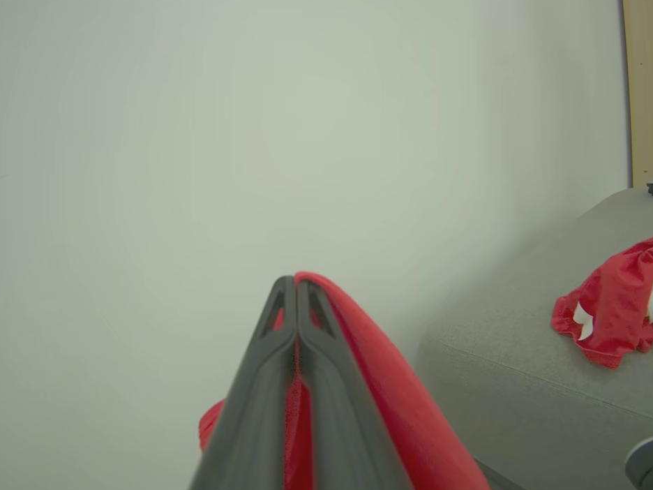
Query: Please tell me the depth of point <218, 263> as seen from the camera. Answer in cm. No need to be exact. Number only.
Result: 71
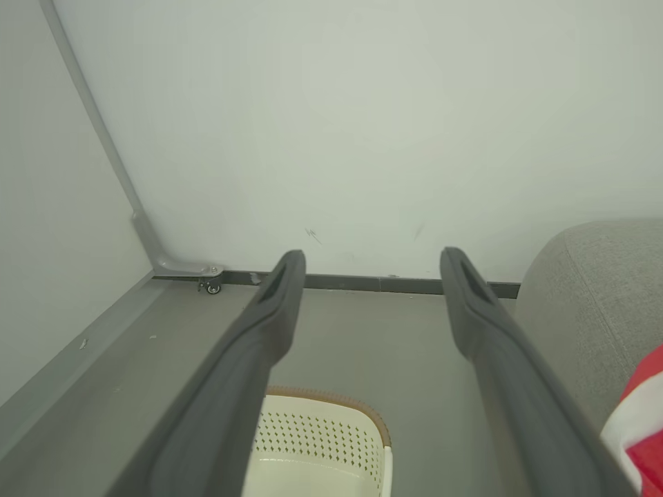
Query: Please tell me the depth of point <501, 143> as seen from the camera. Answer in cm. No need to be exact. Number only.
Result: 65
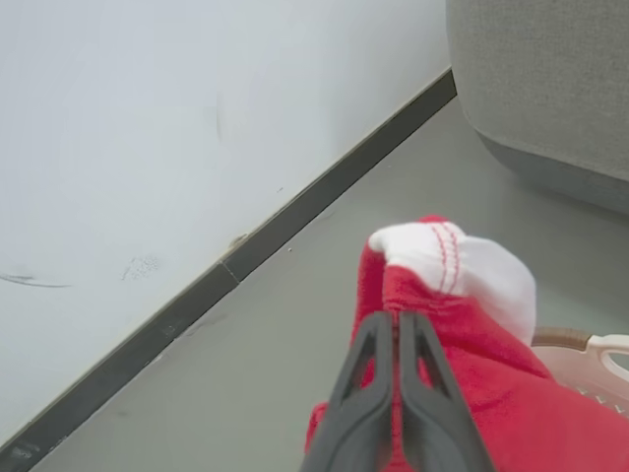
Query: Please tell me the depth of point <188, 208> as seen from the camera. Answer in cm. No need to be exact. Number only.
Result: 64
